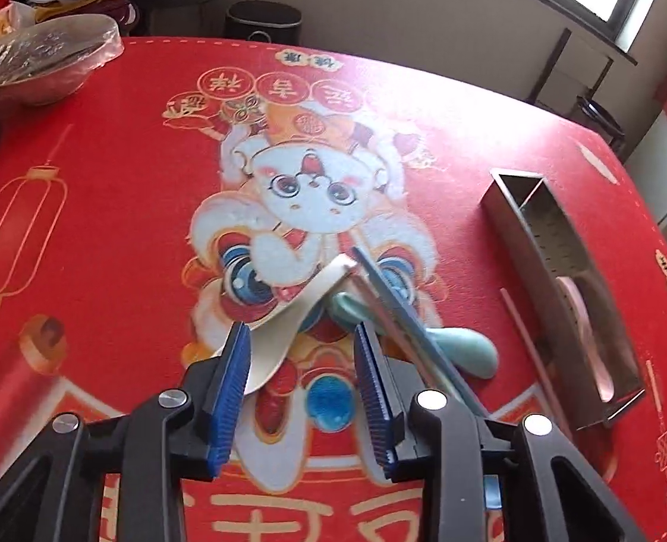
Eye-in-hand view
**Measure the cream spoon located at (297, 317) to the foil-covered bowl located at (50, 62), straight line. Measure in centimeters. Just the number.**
38.2

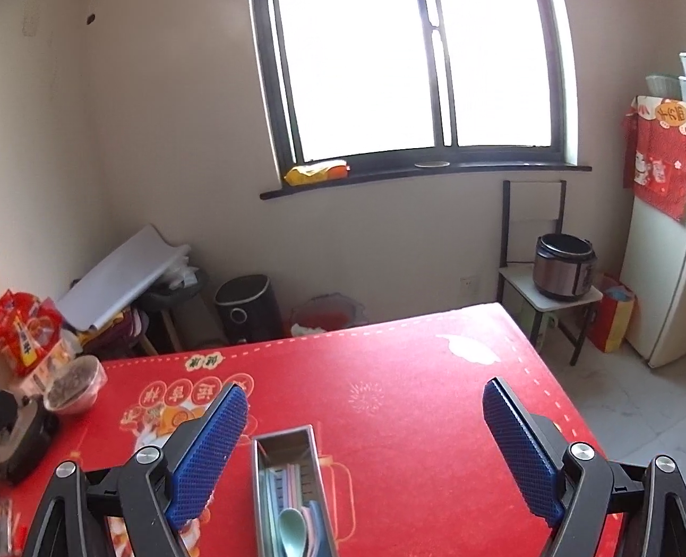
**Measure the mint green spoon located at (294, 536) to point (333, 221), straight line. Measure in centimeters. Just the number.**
116.2

